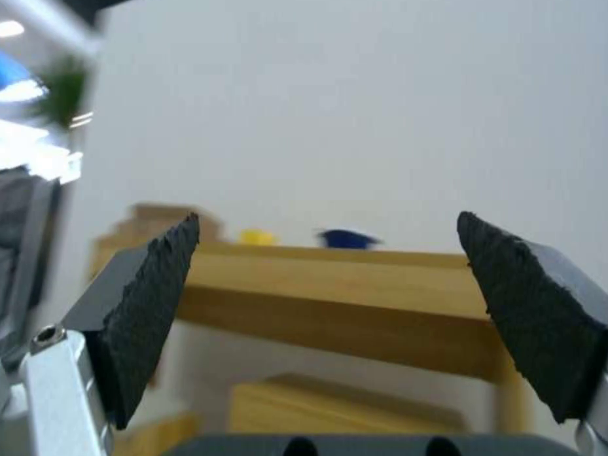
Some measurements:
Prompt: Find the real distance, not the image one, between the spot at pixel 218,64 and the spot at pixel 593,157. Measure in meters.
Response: About 1.64 m.

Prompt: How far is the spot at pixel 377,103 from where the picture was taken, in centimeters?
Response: About 136 cm.

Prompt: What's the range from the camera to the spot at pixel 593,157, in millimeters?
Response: About 1033 mm.

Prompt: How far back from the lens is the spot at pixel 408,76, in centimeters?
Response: About 133 cm.

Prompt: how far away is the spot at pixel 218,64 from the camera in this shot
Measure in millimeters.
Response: About 1715 mm.

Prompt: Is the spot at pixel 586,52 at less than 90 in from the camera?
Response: Yep.

